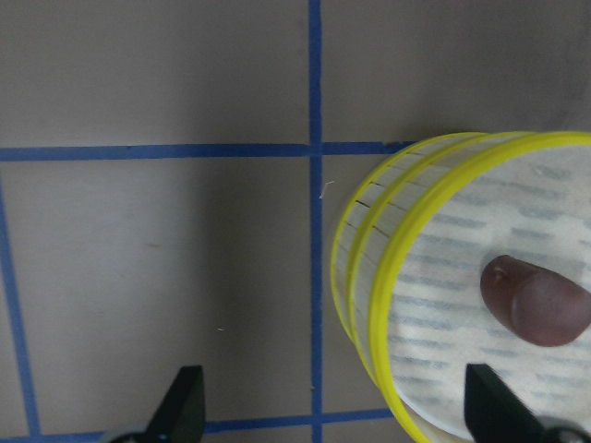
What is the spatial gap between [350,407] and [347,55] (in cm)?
30.4

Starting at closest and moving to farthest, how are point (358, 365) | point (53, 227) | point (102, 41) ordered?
point (102, 41)
point (53, 227)
point (358, 365)

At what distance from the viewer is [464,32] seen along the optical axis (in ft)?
1.10

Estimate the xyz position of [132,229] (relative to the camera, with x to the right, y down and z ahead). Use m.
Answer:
(-0.131, 0.007, 0.336)

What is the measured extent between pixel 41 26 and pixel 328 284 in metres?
0.29

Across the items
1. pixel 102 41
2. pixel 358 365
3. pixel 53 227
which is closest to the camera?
pixel 102 41

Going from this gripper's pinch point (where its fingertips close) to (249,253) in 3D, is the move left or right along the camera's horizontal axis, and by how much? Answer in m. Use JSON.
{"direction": "left", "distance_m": 0.053}

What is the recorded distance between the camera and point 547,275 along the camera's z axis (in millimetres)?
248

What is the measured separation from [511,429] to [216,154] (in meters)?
0.27

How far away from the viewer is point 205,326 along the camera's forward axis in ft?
1.18

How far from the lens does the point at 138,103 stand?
0.32m

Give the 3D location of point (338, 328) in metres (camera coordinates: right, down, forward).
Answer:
(0.034, 0.094, 0.372)

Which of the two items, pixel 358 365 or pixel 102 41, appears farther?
pixel 358 365

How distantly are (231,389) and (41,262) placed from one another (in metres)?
0.19

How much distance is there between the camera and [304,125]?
0.34 meters

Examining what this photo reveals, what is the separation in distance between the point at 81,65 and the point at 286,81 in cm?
14.9

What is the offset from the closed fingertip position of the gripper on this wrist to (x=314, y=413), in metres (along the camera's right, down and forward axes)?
(0.002, 0.116, 0.226)

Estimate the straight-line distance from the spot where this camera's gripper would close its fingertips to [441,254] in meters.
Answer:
0.14

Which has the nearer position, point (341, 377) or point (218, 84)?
point (218, 84)

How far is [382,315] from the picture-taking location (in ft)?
0.78

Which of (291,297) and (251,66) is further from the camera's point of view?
(291,297)

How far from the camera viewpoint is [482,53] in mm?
339

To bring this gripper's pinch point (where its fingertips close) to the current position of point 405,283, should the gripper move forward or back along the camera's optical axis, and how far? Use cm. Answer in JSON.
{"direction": "forward", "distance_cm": 11.5}

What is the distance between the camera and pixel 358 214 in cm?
31.6

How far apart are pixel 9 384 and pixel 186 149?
244 millimetres

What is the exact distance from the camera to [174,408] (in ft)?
0.39

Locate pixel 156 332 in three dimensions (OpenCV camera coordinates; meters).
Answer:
(-0.119, 0.093, 0.355)
